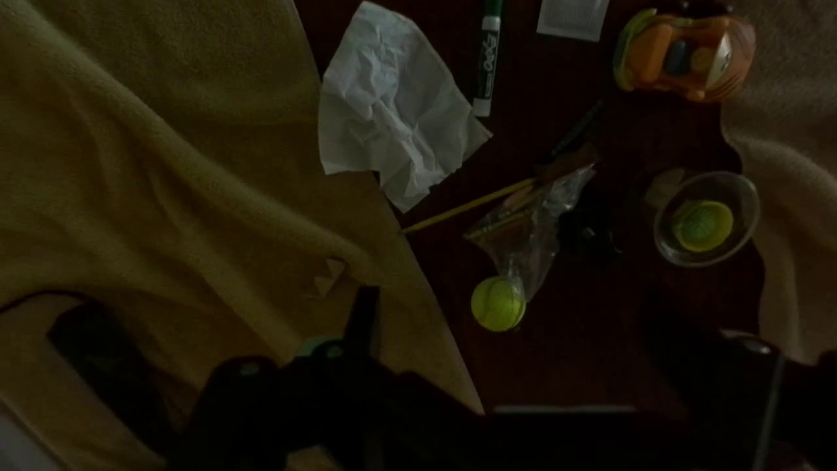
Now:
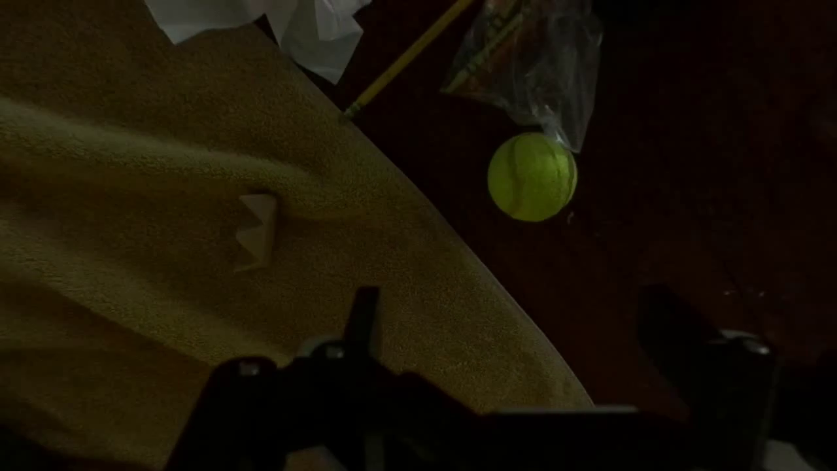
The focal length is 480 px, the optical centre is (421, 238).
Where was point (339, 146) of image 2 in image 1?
[393, 247]
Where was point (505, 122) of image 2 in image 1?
[495, 264]
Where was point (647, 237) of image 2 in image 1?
[562, 357]
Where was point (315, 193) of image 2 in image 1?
[369, 270]
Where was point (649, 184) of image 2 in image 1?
[572, 326]
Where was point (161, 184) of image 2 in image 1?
[285, 237]
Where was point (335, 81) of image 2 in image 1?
[404, 212]
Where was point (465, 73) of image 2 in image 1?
[480, 232]
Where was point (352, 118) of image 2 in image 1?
[405, 234]
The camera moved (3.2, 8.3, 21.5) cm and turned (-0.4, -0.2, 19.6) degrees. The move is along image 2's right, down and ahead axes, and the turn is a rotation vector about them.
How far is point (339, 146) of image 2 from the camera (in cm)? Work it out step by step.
Same point in image 1: (393, 247)
Lens distortion: small
With the camera's turn undone = (393, 247) rotated by (0.4, 0.2, -19.6) degrees = (399, 252)
Parallax in y = 252 − 146 = 106 px
Pixels from centre = 252 − 238 = 14 px
Depth = (focal length × move down − pixels from centre × move ahead) ÷ parallax = (480 × 8.3 − 14 × 21.5) ÷ 106 = (3984 − 301) ÷ 106 = 3683 ÷ 106 = 34.7 cm
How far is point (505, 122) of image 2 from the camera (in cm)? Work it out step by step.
Same point in image 1: (495, 264)
Lens distortion: small
With the camera's turn undone = (495, 264) rotated by (0.4, 0.2, -19.6) degrees = (501, 234)
Parallax in y = 234 − 122 = 112 px
Pixels from centre = 234 − 238 = -4 px
Depth = (focal length × move down − pixels from centre × move ahead) ÷ parallax = (480 × 8.3 − (-4) × 21.5) ÷ 112 = (3984 − (-86)) ÷ 112 = 4070 ÷ 112 = 36.3 cm
